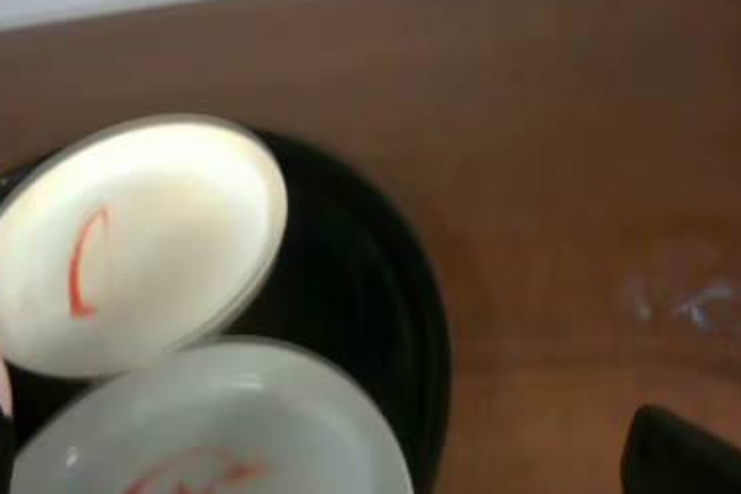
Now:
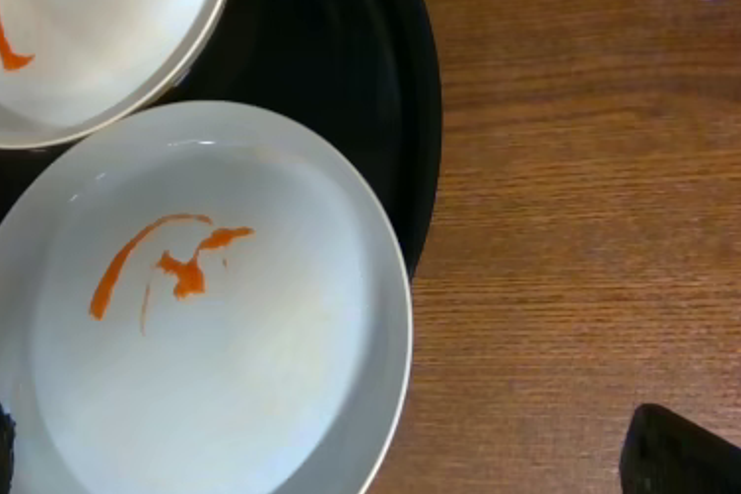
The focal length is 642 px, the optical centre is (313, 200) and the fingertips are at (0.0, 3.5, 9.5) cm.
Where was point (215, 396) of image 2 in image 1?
out of view
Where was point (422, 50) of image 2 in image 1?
[434, 317]
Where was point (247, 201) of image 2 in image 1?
[269, 440]
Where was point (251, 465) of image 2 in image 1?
out of view
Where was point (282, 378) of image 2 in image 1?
out of view
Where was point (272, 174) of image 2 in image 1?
[295, 415]
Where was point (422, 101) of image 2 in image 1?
[433, 356]
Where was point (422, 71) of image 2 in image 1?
[434, 333]
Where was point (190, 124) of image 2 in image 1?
[226, 365]
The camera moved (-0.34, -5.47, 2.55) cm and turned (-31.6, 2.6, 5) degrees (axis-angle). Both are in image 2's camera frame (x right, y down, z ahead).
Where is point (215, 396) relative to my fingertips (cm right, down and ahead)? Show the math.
In image 1: out of view, so can't triangulate
Depth ≈ 24.6 cm
Right of the camera = (x - centre x) × depth / focal length = (215 - 313) × 24.6 / 642 = -3.8 cm
Down from the camera = (y - centre y) × depth / focal length = (396 - 200) × 24.6 / 642 = 7.5 cm
Offset = (right, down, depth) - fingertips = (-3.8, 7.5, 24.6) - (0.0, 3.5, 9.5) = (-3.8, 4.0, 15.1) cm
Between the fingers? no
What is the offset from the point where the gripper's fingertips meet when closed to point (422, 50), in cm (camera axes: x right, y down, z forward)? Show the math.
In image 1: (434, 317)
Lens distortion: small
Corrected for the turn = (434, 317) rotated by (31.6, -2.6, -5) degrees = (404, -60)
Disparity in y = -60 - 50 = -110 px
Pixels from centre = -60 - 200 = -260 px
Depth = (focal length × move down - pixels from centre × move ahead) / disparity = (642 × (-5.47) - (-260) × 2.55) / (-110) = (-3511.74 - (-663)) / (-110) = -2848.74 / (-110) = 25.9 cm
Right of the camera = (x - centre x) × depth / focal length = (422 - 313) × 25.9 / 642 = 4.4 cm
Down from the camera = (y - centre y) × depth / focal length = (50 - 200) × 25.9 / 642 = -6.1 cm
Offset = (right, down, depth) - fingertips = (4.4, -6.1, 25.9) - (0.0, 3.5, 9.5) = (4.4, -9.6, 16.4) cm
Between the fingers? no
